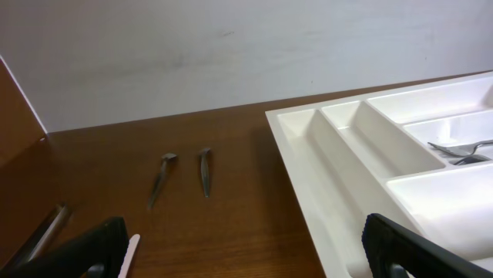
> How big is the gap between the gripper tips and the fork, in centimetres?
40.7
